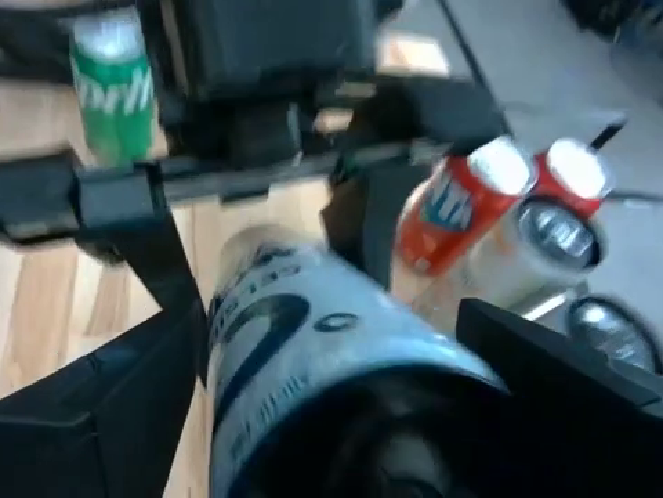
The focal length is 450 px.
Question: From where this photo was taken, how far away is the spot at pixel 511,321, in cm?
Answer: I'd estimate 9.2 centimeters.

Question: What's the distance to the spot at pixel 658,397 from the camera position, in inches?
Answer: Looks like 2.6 inches.

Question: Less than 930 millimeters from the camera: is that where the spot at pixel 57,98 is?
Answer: Yes

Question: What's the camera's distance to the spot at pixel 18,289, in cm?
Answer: Looks like 33.9 centimeters.

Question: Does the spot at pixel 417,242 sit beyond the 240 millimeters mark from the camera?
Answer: Yes

